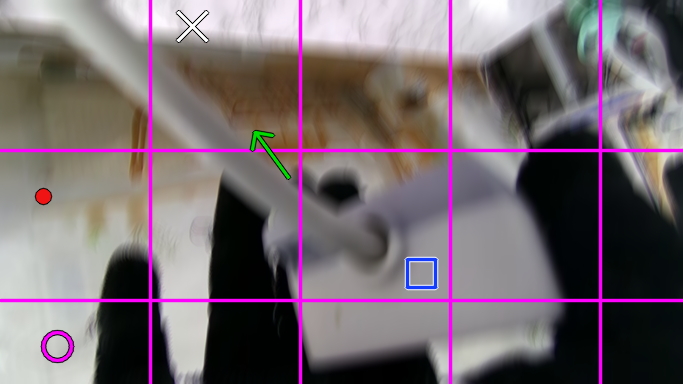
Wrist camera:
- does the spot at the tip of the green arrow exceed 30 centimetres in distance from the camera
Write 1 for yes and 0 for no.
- 1
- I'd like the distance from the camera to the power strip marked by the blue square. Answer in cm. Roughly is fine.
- 6 centimetres
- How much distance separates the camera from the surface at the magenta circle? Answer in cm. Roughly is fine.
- 40 centimetres
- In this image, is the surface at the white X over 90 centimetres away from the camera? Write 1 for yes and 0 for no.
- 0
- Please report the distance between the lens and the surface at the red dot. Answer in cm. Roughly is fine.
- 46 centimetres
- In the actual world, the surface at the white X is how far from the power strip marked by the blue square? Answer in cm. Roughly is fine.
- 47 centimetres
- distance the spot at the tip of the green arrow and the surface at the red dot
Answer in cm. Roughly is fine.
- 39 centimetres
